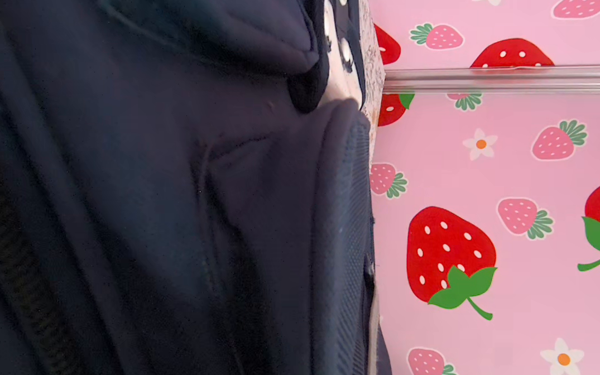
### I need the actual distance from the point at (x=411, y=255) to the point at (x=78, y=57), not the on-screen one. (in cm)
about 72.3 cm

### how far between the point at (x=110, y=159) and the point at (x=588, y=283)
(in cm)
about 76.7 cm

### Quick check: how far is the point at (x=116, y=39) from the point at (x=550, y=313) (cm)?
about 74.7 cm

